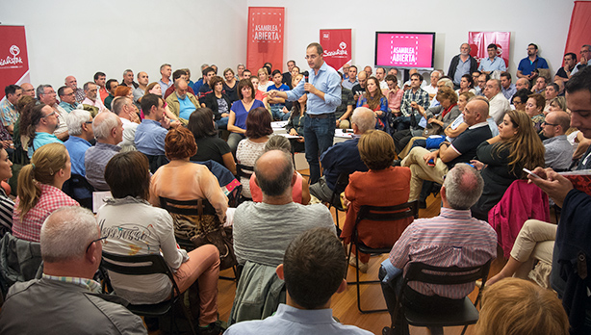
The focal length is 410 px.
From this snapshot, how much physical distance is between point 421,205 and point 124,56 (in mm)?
7902

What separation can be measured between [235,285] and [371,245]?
1147 millimetres

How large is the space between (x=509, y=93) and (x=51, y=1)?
9661 millimetres

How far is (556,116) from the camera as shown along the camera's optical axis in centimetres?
355

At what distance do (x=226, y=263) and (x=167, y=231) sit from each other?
0.73 m

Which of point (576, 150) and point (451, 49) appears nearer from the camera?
point (576, 150)

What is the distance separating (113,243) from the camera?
6.89 ft

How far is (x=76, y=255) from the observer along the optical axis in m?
1.47

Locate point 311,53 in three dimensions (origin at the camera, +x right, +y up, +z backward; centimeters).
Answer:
(19, 138, -493)

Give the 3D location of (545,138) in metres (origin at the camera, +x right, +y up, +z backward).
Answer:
(2.70, 0.32, -4.39)

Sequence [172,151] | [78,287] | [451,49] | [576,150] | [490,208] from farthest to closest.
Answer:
1. [451,49]
2. [576,150]
3. [490,208]
4. [172,151]
5. [78,287]

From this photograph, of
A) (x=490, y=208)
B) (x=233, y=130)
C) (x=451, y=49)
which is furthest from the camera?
(x=451, y=49)

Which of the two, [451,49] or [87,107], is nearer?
[87,107]

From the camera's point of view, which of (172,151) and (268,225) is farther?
(172,151)

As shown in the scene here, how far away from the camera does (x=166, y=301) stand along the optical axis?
2.26 meters

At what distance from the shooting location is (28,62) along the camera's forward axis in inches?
311

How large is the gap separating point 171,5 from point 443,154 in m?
8.97

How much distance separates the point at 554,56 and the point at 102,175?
393 inches

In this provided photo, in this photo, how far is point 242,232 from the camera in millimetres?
1941

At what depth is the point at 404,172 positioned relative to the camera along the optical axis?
2822 mm

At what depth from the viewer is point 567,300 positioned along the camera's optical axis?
1478 millimetres

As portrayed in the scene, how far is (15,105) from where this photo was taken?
5.96 m

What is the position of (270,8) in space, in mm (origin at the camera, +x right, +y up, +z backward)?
(-743, 4822, -12297)
